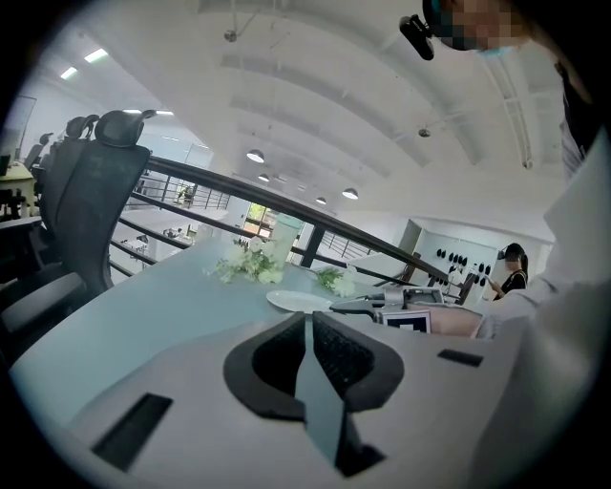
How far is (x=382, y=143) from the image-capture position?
3.000 meters

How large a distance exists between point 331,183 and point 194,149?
17.799 feet

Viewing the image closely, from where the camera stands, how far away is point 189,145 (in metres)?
3.619

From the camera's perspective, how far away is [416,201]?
3.145 meters

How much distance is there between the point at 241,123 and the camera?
3.509 metres

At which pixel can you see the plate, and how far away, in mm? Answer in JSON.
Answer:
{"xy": [297, 302], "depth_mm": 329}

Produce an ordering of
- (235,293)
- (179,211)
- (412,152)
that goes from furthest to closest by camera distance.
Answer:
(412,152) > (179,211) > (235,293)

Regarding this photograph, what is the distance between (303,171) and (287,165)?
0.663 metres

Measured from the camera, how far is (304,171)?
18.125 ft

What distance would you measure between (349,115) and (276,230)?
3.750 meters

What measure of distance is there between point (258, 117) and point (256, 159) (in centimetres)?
130.7

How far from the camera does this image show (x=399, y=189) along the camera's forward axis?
3.743 meters

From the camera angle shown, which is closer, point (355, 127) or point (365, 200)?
point (355, 127)

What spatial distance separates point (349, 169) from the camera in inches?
179.94

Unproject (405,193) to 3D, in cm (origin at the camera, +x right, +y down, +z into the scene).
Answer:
(282.2, -142.7, 352.7)

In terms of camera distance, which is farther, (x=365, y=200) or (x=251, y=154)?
(x=365, y=200)

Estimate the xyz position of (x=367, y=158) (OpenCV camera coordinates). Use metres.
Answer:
(1.815, -2.550, 3.757)

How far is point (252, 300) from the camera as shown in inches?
10.94
